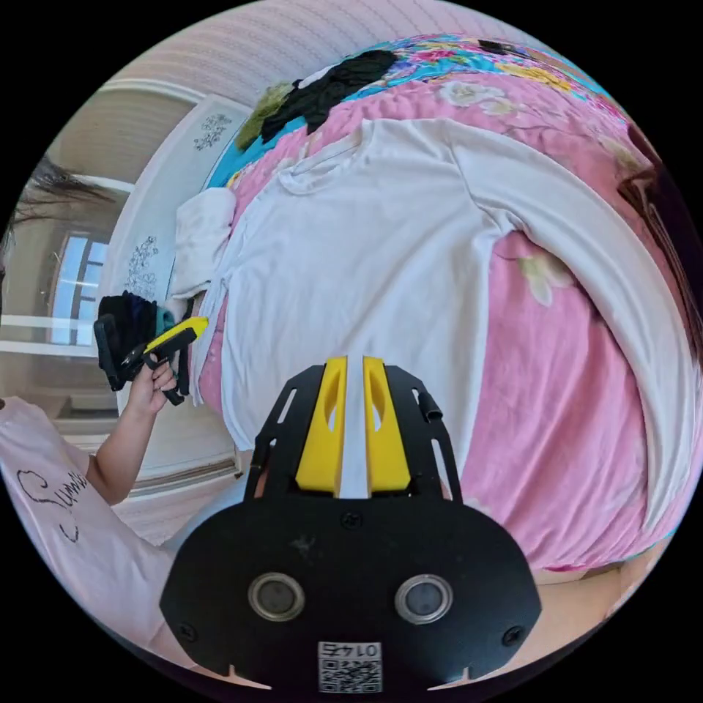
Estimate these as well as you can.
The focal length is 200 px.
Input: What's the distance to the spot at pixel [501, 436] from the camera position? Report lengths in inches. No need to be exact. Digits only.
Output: 6
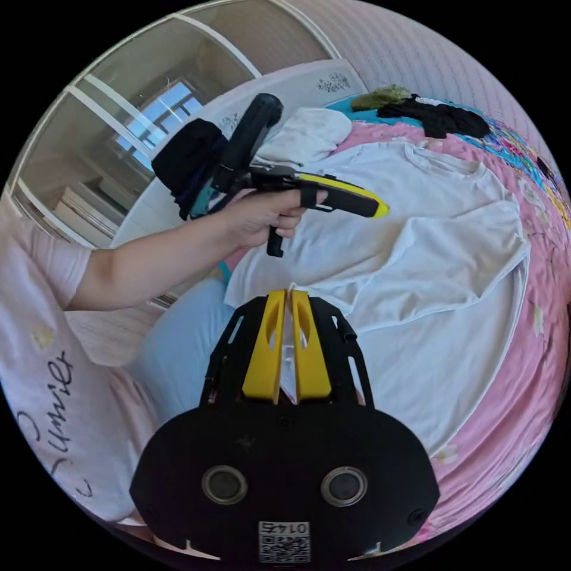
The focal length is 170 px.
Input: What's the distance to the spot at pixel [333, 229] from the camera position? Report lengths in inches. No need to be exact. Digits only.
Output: 12
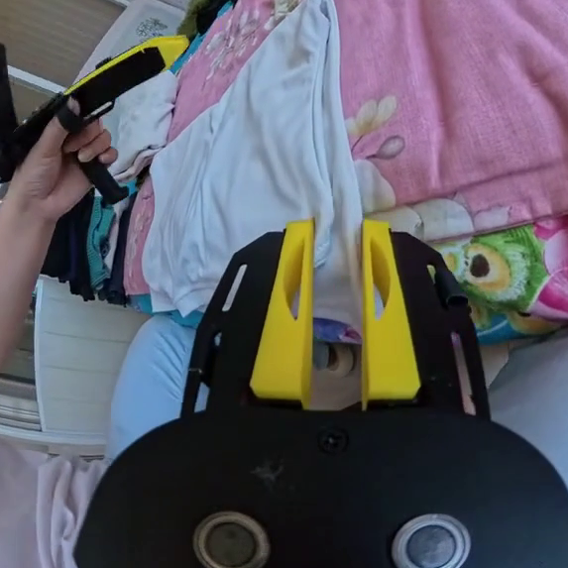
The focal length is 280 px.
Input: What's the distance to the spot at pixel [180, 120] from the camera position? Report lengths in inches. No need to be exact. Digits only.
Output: 24
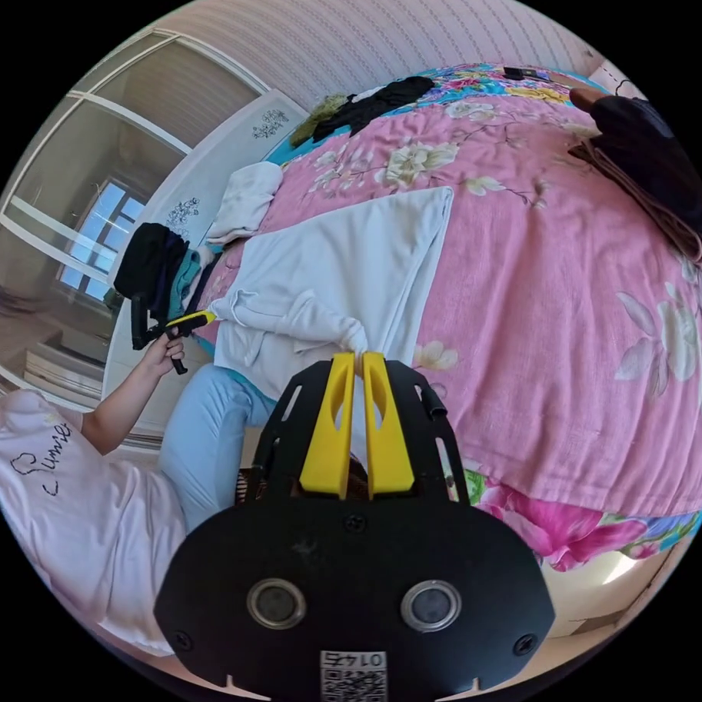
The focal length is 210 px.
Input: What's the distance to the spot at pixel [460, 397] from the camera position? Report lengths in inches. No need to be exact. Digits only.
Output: 7
